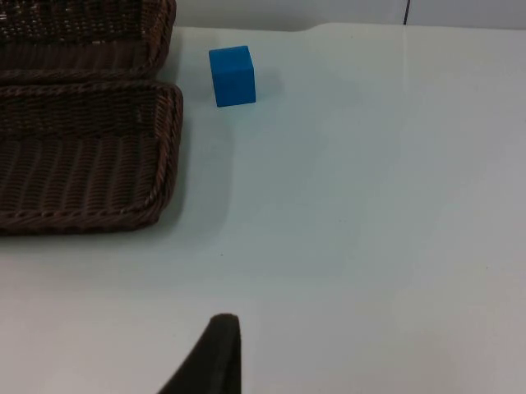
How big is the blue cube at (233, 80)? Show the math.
Actual size: about 6.7 cm
Edges: (229, 48), (236, 104)
Size in the image = sqrt((236 - 229)^2 + (104 - 48)^2) = 56 px
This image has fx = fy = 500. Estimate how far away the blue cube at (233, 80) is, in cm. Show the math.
Distance from the camera = focal length * actual size / size in the image = 500 * 6.7 / 56 = 59.8 cm
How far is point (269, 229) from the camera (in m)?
0.49
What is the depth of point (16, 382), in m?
0.40
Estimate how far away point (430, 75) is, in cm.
64.3
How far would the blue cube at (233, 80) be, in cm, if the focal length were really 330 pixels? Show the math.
Distance from the camera = focal length * actual size / size in the image = 330 * 6.7 / 56 = 39.5 cm
